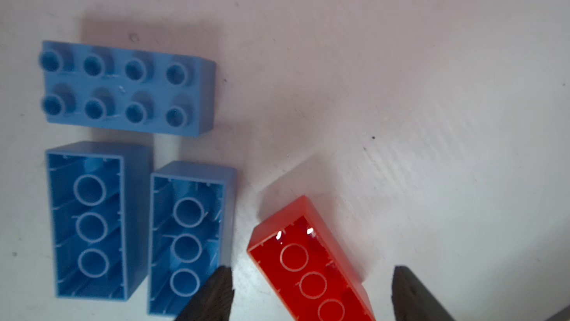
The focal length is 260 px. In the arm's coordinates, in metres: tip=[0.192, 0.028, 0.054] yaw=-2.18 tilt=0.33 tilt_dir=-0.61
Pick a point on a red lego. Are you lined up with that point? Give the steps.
Red lego: pixel (294, 249)
Where the gripper would land: (307, 239)
Error right in the picture ≈ -0.006 m
Error up in the picture ≈ -0.005 m
Picture right, in the arm's axes = (cos(yaw), sin(yaw)) = (cos(-2.18), sin(-2.18)) = (-0.572, -0.820)
Picture up, in the arm's axes = (-sin(yaw), cos(yaw)) = (0.820, -0.572)
Move = error right × picture right + error up × picture up = -0.006 × (-0.572, -0.820) + (-0.005) × (0.820, -0.572) = (-0.001, 0.008) m
Goal = tip + move = (0.192, 0.028) + (-0.001, 0.008) = (0.191, 0.036) m
Length of the move = √((-0.001)² + 0.008²) = 0.008 m
Lined up (within 0.02 m)? 0.008 < 0.02, so yes
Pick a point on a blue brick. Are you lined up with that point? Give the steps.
Blue brick: pixel (192, 191)
Where the gripper would land: (307, 239)
Error right in the picture ≈ -0.051 m
Error up in the picture ≈ 0.021 m
Picture right, in the arm's axes = (cos(yaw), sin(yaw)) = (cos(-2.18), sin(-2.18)) = (-0.572, -0.820)
Picture up, in the arm's axes = (-sin(yaw), cos(yaw)) = (0.820, -0.572)
Move = error right × picture right + error up × picture up = -0.051 × (-0.572, -0.820) + 0.021 × (0.820, -0.572) = (0.046, 0.030) m
Goal = tip + move = (0.192, 0.028) + (0.046, 0.030) = (0.238, 0.058) m
Length of the move = √(0.046² + 0.030²) = 0.055 m
Lined up (within 0.02 m)? 0.055 ≥ 0.02, so no
